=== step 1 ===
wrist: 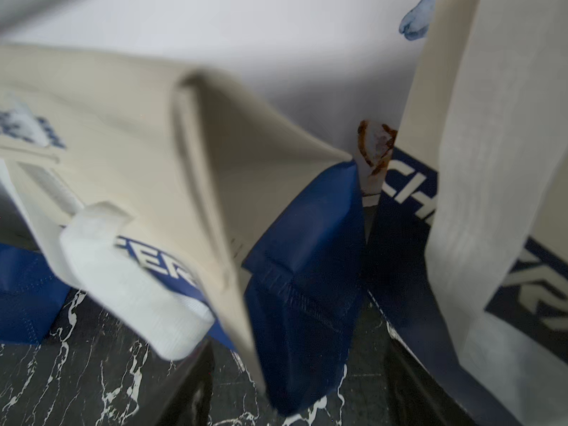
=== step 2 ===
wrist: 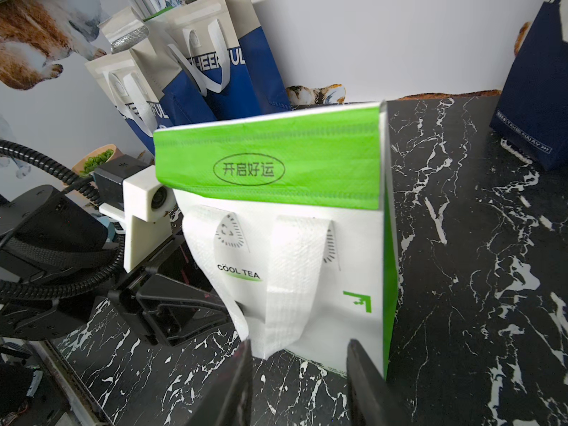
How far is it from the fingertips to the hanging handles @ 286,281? About 3.5 cm
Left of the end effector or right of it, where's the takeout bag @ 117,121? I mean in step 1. Left
